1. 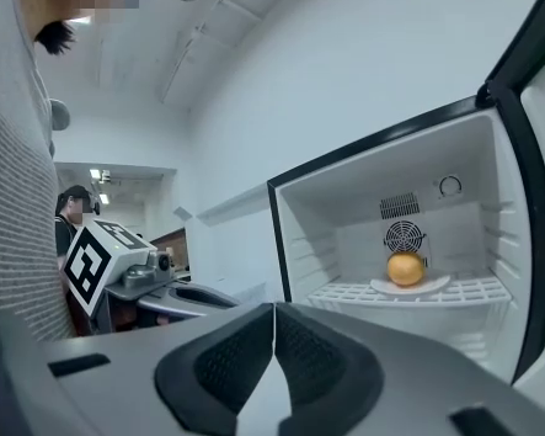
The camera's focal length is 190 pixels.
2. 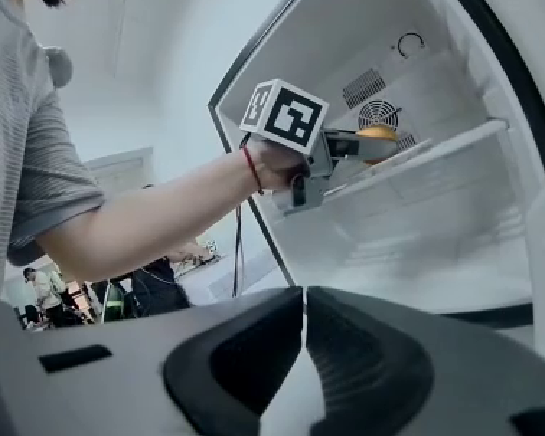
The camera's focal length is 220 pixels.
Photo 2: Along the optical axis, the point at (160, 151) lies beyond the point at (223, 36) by 45.3 inches.
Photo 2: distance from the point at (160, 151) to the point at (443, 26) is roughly 102.8 inches
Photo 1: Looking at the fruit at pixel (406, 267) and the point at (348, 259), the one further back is the point at (348, 259).
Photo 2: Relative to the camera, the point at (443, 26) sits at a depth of 5.6 inches.
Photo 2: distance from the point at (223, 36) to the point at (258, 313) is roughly 62.8 inches
